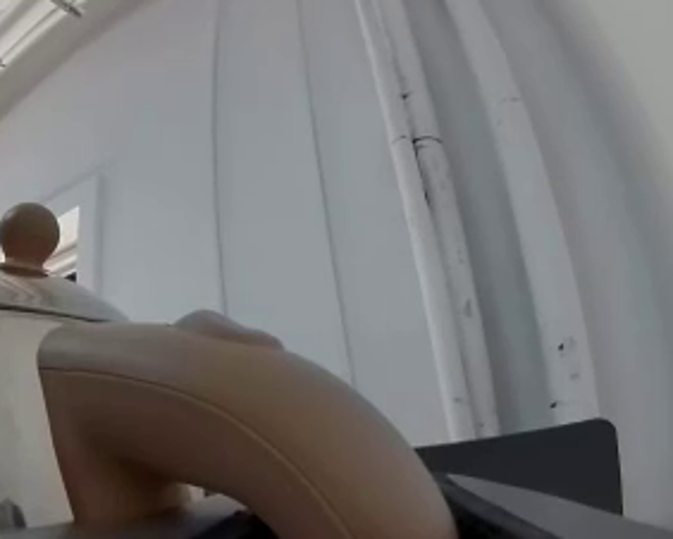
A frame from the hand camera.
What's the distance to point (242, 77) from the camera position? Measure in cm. Approximately 102.4 centimetres
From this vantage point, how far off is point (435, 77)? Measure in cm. Approximately 82.3 centimetres
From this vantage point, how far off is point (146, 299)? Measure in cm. Approximately 98.5 centimetres
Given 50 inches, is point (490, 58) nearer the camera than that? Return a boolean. True
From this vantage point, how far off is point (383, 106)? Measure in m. Approximately 0.754 metres
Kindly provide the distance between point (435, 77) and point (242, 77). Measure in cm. Approximately 57.1 centimetres
